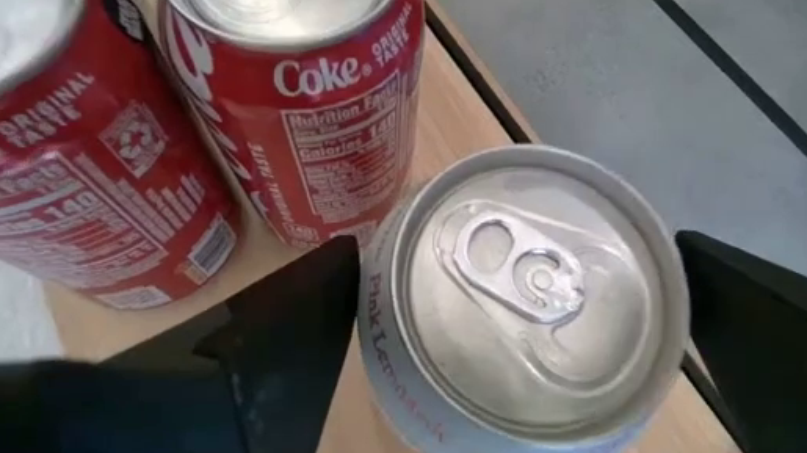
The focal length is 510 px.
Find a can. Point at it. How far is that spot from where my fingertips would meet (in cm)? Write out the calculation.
Where the fingertips would meet: at (517, 265), depth ≈ 10.9 cm
Can: at (293, 8), depth ≈ 10.5 cm
Ahead = object depth - fingertip depth = 10.5 - 10.9 = -0.4 cm
Right of the fingertips ≈ -4.7 cm
Down from the fingertips ≈ -5.4 cm
Distance = √(ahead² + right² + down²) = √((-0.4)² + (-4.7)² + (-5.4)²) = 7.2 cm
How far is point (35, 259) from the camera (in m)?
0.128
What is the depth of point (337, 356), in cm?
9.1
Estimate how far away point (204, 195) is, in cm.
16.1
